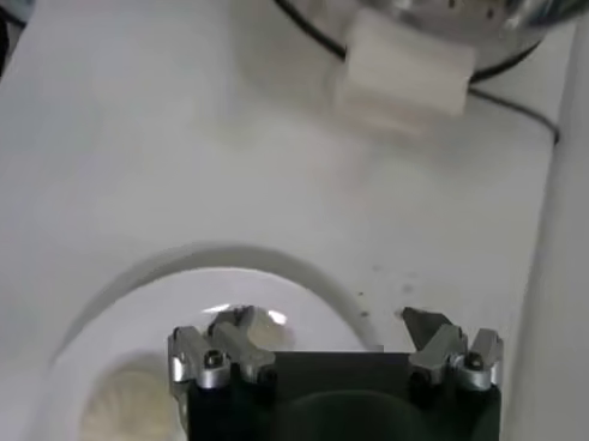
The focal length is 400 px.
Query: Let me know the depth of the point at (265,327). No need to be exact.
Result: 38 centimetres
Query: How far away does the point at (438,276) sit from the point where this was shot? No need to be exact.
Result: 44 centimetres
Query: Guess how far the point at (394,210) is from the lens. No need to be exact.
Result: 44 centimetres
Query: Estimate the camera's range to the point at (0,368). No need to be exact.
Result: 35 centimetres
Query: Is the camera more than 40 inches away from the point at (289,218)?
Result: No
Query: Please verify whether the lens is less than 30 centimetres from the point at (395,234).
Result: No
